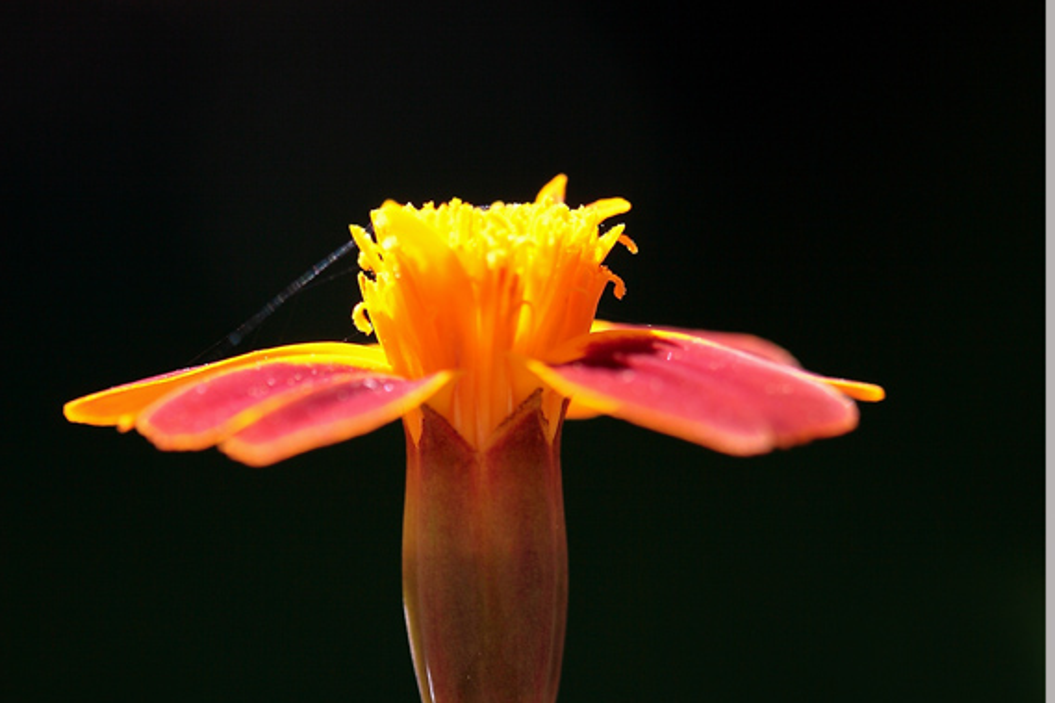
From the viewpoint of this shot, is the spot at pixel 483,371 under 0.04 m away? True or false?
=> false
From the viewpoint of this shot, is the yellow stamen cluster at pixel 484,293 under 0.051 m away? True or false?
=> false
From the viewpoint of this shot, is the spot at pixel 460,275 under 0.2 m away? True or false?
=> true
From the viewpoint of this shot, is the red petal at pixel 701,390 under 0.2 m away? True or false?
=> true
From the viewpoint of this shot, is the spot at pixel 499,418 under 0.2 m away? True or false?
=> true
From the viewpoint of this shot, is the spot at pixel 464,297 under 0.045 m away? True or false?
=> false
